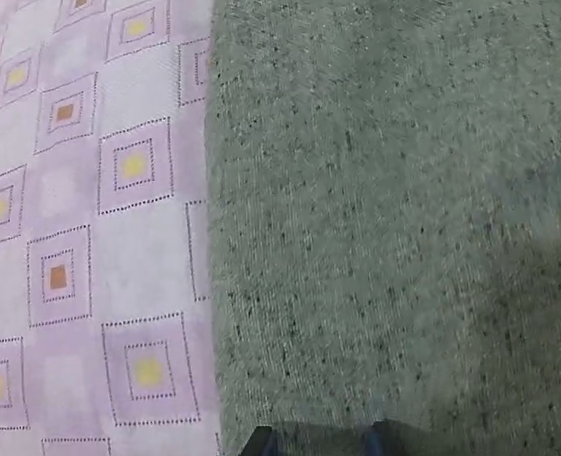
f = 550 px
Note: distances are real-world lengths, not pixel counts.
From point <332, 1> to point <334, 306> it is 10 centimeters.
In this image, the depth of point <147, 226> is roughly 18 centimeters.
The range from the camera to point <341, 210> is 15 centimeters.
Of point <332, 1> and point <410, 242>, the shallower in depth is point <410, 242>.
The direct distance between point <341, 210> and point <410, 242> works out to 2 centimeters.
